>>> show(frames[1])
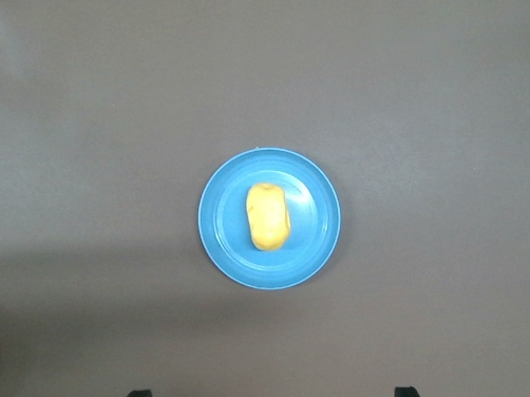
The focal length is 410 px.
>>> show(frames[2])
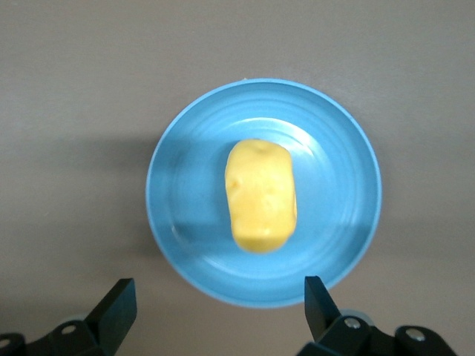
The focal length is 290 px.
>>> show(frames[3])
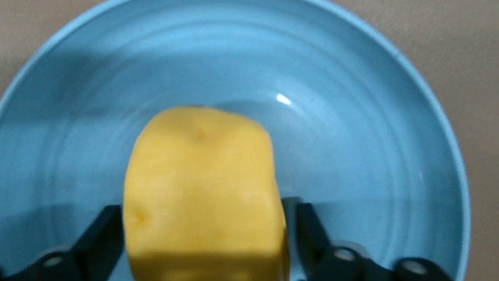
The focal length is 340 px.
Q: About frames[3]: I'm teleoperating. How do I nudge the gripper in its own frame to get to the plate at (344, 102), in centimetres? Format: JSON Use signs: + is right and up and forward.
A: {"right_cm": 5.7, "up_cm": 5.9, "forward_cm": -1.9}
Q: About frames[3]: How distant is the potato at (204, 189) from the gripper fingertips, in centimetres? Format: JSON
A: {"answer_cm": 6.6}
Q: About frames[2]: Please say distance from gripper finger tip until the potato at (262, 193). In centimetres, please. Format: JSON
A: {"answer_cm": 7.4}
